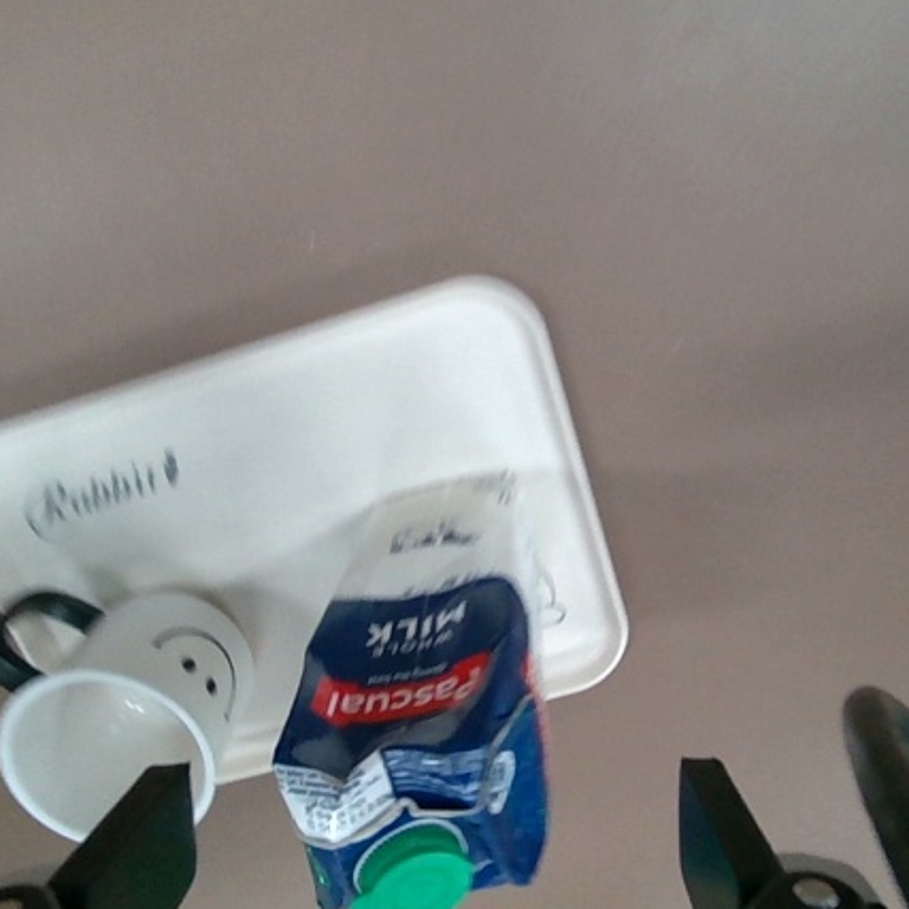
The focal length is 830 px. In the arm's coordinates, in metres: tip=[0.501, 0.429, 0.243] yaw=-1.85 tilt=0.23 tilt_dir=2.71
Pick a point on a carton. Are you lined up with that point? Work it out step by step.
Carton: at (422, 724)
Going straight down, the gripper lands at: (479, 430)
Gap right in the image ≈ -0.009 m
Gap up in the image ≈ -0.022 m
Image right, in the arm's axes = (cos(yaw), sin(yaw)) = (cos(-1.85), sin(-1.85)) = (-0.276, -0.961)
Image up, in the arm's axes = (-sin(yaw), cos(yaw)) = (0.961, -0.276)
Move = gap right × image right + gap up × image up = -0.009 × (-0.276, -0.961) + (-0.022) × (0.961, -0.276) = (-0.019, 0.015) m
Goal = tip + move = (0.501, 0.429) + (-0.019, 0.015) = (0.482, 0.444) m
Distance to move = √((-0.019)² + 0.015²) = 0.024 m
Lined up (within 0.02 m)? 0.024 ≥ 0.02, so no
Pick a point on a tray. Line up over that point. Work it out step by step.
Tray: at (271, 452)
Going straight down, the gripper lands at: (479, 430)
Gap right in the image ≈ -0.101 m
Gap up in the image ≈ -0.010 m
Image right, in the arm's axes = (cos(yaw), sin(yaw)) = (cos(-1.85), sin(-1.85)) = (-0.276, -0.961)
Image up, in the arm's axes = (-sin(yaw), cos(yaw)) = (0.961, -0.276)
Move = gap right × image right + gap up × image up = -0.101 × (-0.276, -0.961) + (-0.010) × (0.961, -0.276) = (0.018, 0.100) m
Goal = tip + move = (0.501, 0.429) + (0.018, 0.100) = (0.519, 0.529) m
Distance to move = √(0.018² + 0.100²) = 0.102 m
Already lined up (within 0.02 m)? 0.102 ≥ 0.02, so no
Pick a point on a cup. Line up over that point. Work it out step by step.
Cup: at (122, 716)
Going straight down, the gripper lands at: (479, 430)
Gap right in the image ≈ -0.172 m
Gap up in the image ≈ -0.128 m
Image right, in the arm's axes = (cos(yaw), sin(yaw)) = (cos(-1.85), sin(-1.85)) = (-0.276, -0.961)
Image up, in the arm's axes = (-sin(yaw), cos(yaw)) = (0.961, -0.276)
Move = gap right × image right + gap up × image up = -0.172 × (-0.276, -0.961) + (-0.128) × (0.961, -0.276) = (-0.076, 0.201) m
Goal = tip + move = (0.501, 0.429) + (-0.076, 0.201) = (0.425, 0.630) m
Distance to move = √((-0.076)² + 0.201²) = 0.215 m
Already lined up (within 0.02 m)? 0.215 ≥ 0.02, so no
